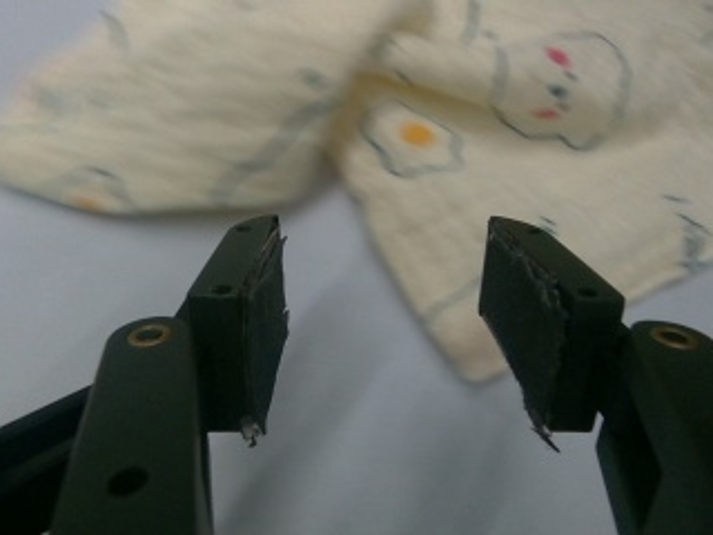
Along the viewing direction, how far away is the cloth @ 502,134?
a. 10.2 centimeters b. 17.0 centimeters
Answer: b.
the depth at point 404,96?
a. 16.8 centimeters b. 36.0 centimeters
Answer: a.
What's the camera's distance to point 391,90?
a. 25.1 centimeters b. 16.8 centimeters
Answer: b.
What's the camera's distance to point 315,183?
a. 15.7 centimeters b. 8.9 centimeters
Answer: a.
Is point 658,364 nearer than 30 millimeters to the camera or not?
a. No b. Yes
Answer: a.
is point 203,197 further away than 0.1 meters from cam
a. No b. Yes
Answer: b.
